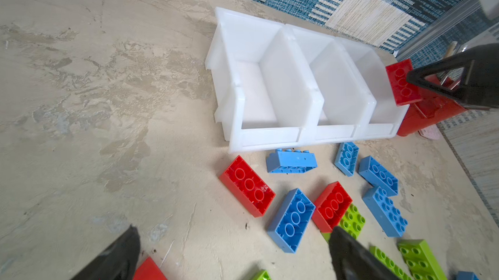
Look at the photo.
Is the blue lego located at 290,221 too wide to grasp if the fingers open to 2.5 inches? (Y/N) N
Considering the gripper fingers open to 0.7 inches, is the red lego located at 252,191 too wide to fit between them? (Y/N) Y
